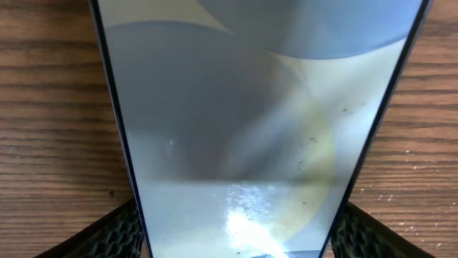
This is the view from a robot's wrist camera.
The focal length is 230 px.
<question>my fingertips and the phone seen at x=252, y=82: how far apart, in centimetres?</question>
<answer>5.8 cm</answer>
